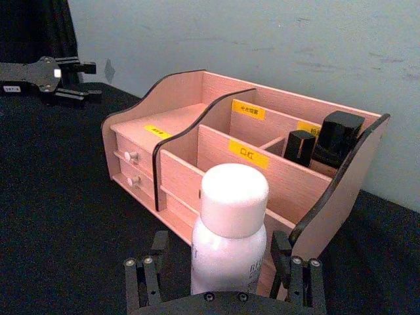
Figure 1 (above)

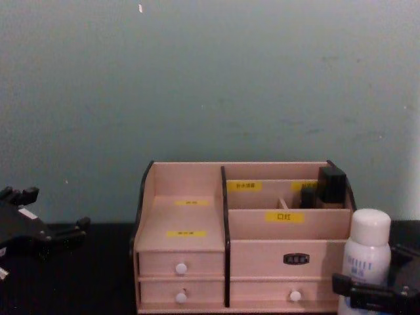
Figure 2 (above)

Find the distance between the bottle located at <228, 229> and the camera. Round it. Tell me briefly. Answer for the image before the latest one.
13 cm.
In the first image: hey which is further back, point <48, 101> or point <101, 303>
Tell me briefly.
It's point <48, 101>.
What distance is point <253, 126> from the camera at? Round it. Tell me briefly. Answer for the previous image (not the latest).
That's 32 cm.
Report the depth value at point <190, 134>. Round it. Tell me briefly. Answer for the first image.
About 30 cm from the camera.
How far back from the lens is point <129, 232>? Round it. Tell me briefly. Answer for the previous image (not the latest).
About 29 cm.
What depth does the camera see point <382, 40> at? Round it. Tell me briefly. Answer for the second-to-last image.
About 32 cm.
